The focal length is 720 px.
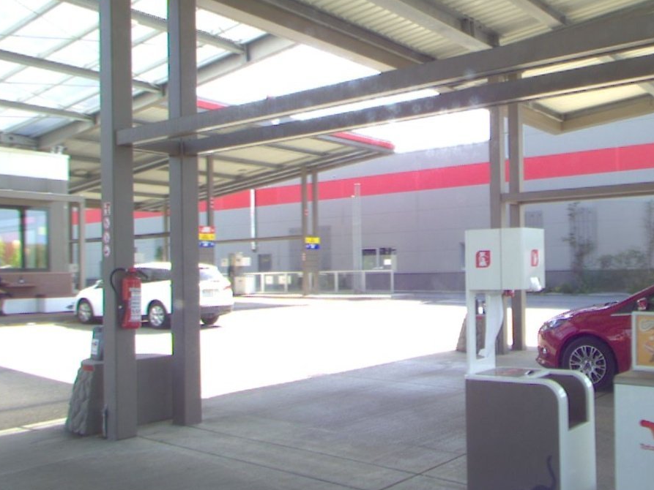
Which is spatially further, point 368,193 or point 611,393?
point 368,193

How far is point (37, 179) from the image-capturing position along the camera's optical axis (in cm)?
2115

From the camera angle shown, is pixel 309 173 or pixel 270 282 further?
pixel 270 282

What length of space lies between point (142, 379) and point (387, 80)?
3908mm

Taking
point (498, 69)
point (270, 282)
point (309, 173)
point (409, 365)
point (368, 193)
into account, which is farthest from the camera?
point (270, 282)

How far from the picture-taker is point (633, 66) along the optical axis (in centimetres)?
411

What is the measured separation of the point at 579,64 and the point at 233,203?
42.7 m

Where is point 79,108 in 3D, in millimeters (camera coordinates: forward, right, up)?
(19282, -6279, 3369)

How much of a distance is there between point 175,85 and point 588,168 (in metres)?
27.1

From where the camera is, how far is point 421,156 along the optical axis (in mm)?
36556

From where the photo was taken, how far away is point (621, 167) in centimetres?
2969

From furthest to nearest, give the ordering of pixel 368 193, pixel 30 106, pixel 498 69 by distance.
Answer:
pixel 368 193 > pixel 30 106 > pixel 498 69

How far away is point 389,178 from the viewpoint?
3791 centimetres

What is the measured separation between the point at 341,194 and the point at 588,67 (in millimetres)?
36077

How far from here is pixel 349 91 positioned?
4.62m

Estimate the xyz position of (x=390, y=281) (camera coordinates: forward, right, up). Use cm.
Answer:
(3768, 341, -187)

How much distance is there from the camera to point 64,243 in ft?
71.1

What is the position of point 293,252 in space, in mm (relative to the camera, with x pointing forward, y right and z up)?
(42488, -1868, -437)

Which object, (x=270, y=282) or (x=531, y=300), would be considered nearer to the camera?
(x=531, y=300)

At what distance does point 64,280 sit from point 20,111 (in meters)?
4.67

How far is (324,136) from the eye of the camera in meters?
5.84

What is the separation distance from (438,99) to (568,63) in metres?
1.35

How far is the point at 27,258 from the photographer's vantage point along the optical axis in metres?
23.5
